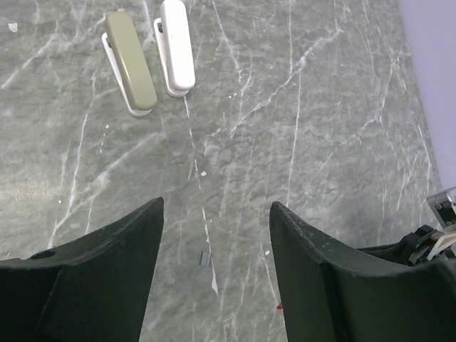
Measured along the approach axis, the fingertips are short of the tiny grey chip at (x=204, y=258) by 5.7 centimetres.
Measured against the claw, the tiny grey chip at (x=204, y=258) lies left.
Relative to the gripper, the stapler at (x=121, y=40) is on the left.
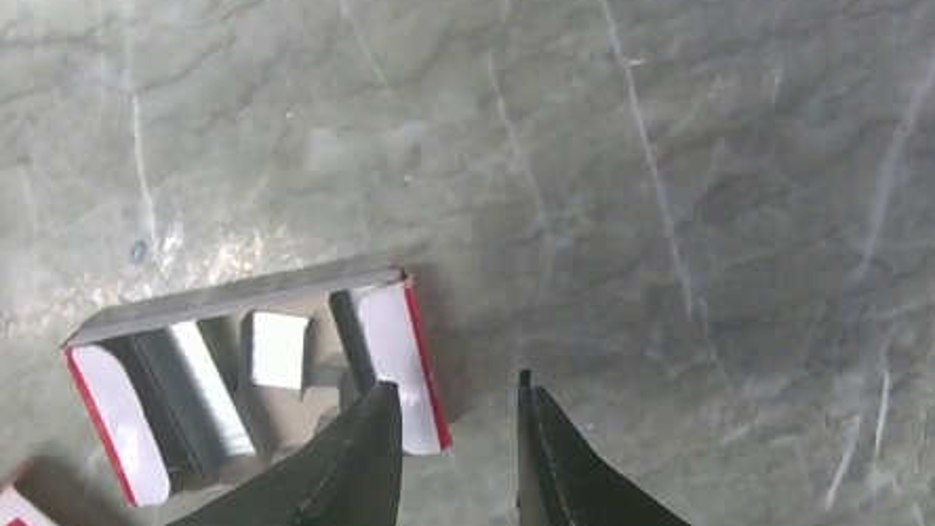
Measured along the approach axis, the fingertips are short of the box at (x=203, y=383) by 1.5 centimetres.
Measured against the claw, the box at (x=203, y=383) lies left.
